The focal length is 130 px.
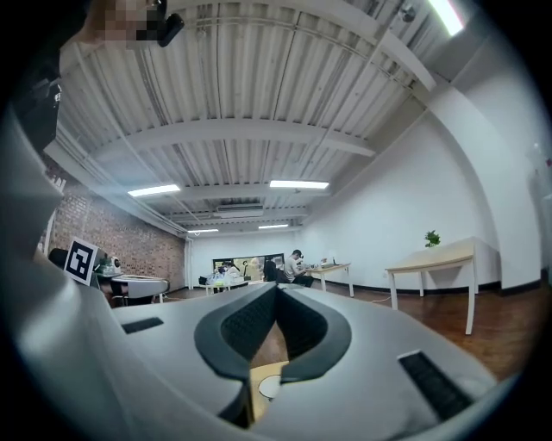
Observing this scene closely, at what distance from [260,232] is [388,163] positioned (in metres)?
4.63

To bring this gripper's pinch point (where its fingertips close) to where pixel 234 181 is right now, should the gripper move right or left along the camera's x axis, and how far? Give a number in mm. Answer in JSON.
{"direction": "left", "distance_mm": 971}

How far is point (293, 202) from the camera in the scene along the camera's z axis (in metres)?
4.57

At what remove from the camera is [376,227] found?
2.23 m

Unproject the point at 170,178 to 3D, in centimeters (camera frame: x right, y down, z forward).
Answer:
(-235.7, -95.7, 239.5)

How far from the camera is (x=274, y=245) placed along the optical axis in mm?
5396

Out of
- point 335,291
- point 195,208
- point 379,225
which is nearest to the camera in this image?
point 379,225

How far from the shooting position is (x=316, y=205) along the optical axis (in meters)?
4.39

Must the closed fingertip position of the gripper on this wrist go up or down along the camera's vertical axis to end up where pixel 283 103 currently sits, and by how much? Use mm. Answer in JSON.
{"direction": "up", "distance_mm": 1604}

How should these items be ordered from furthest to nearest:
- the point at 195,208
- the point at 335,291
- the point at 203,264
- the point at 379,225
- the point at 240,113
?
the point at 203,264
the point at 195,208
the point at 335,291
the point at 379,225
the point at 240,113

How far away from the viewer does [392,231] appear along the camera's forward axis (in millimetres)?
1871

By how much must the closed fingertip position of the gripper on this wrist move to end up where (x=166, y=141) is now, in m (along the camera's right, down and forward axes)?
(-1.460, -1.130, 1.194)

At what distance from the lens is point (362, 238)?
8.539 ft

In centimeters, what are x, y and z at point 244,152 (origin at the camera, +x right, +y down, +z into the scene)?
(-55.7, -124.1, 214.8)

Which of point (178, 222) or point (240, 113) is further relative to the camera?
point (178, 222)

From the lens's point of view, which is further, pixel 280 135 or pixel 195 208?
pixel 195 208

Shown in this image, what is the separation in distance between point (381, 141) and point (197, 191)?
3.94 metres

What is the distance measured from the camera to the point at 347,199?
9.777 feet

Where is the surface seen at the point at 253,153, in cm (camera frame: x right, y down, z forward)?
(-41.3, -123.7, 222.0)

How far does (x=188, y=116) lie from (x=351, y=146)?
2.48 metres

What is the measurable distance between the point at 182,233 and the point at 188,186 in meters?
3.12

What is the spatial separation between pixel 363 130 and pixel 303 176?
1.64 m

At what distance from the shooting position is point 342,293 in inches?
104.88

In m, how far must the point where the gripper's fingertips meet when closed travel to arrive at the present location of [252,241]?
5.33

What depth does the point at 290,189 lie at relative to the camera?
324.5cm

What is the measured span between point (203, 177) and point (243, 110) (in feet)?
5.68
